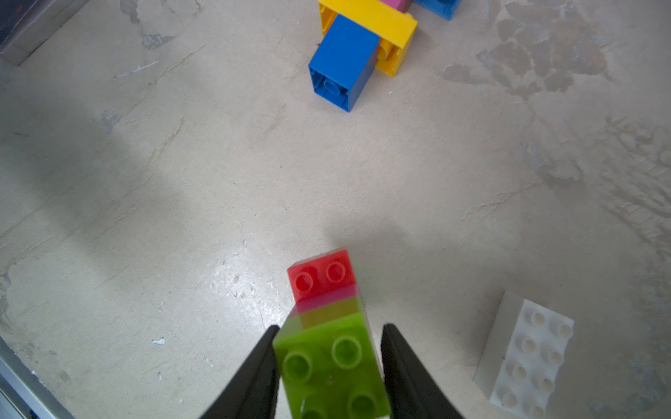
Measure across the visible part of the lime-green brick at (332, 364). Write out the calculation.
Physical size ≈ 3.0 cm
Edge pixels: (282, 378), (375, 354)
Size in pixels = sqrt((375 - 282)^2 + (378 - 354)^2) = 96 px
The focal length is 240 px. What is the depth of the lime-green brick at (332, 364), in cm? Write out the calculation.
Distance = focal length * physical size / size in pixels = 240 * 3.0 / 96 = 7.5 cm
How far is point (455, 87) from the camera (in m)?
0.18
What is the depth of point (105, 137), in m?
0.19
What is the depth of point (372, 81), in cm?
18.1
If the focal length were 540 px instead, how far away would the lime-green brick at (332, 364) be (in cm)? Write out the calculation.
Distance = focal length * physical size / size in pixels = 540 * 3.0 / 96 = 16.9 cm
